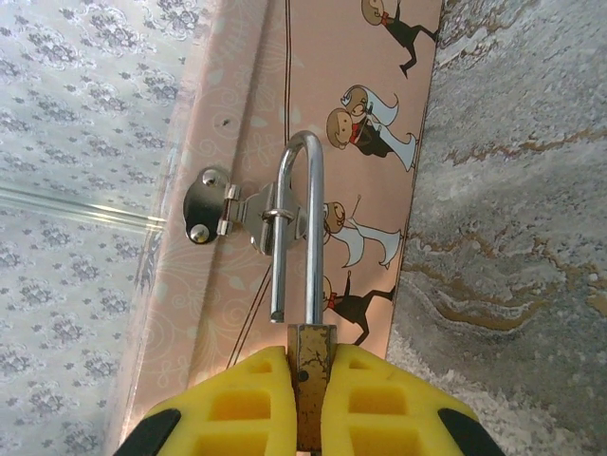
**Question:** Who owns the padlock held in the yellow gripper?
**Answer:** The photo can't tell us who owns the padlock.

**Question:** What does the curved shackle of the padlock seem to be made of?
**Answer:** It seems to be made of shiny, silvery metal.

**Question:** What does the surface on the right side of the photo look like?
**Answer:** Grey, marbled stone with brownish veins

**Question:** Which lies at a shorter distance from the camera: the hasp at 216,204 or the brass padlock at 311,372?
**Answer:** brass padlock

